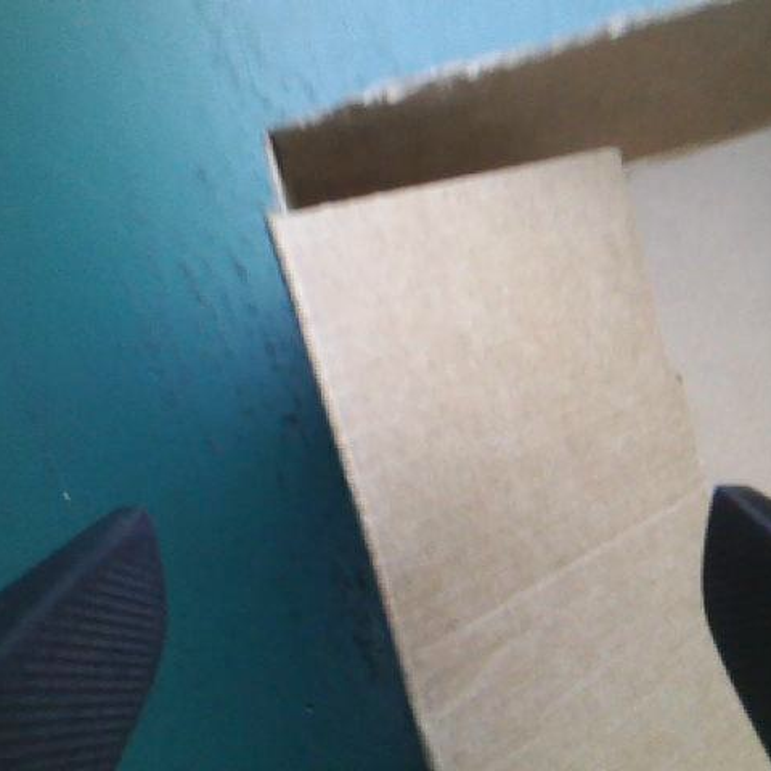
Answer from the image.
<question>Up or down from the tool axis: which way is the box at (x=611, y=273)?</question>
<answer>up</answer>
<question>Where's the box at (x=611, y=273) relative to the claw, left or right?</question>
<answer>right</answer>
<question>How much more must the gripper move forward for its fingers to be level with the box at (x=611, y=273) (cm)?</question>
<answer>8.1 centimetres</answer>
